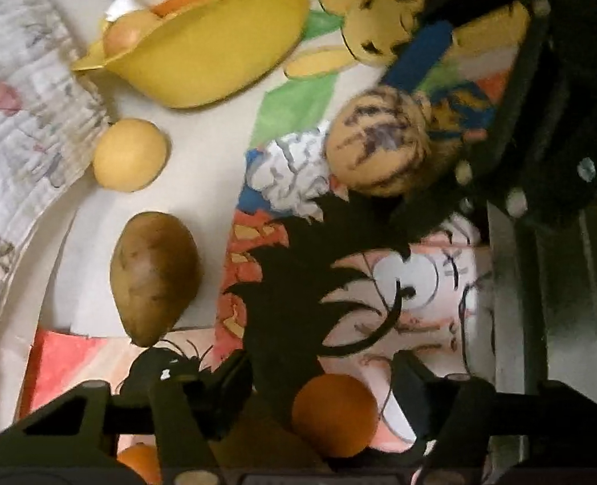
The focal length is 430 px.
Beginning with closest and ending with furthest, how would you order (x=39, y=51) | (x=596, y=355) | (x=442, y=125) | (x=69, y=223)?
(x=596, y=355) < (x=442, y=125) < (x=39, y=51) < (x=69, y=223)

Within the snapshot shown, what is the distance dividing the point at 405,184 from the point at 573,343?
103mm

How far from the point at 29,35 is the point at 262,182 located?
0.703 feet

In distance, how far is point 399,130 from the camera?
0.178 metres

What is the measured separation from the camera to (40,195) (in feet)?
0.833

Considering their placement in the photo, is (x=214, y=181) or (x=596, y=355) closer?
(x=596, y=355)

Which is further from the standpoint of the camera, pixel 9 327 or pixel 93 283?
pixel 93 283

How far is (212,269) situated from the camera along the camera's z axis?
24.5cm

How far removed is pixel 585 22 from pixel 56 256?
1.100 ft

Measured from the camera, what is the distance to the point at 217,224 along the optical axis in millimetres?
264

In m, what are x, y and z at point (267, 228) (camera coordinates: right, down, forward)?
(-0.018, -0.008, 0.238)

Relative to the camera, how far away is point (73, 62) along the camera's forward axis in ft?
0.939

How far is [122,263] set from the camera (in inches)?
8.29

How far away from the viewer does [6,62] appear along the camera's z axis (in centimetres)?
22.4

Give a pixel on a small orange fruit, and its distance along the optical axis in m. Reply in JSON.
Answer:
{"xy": [334, 415], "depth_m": 0.143}

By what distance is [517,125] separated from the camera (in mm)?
109

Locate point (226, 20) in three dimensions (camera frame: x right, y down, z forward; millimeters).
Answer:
(-51, -151, 256)

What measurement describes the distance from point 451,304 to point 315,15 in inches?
11.97
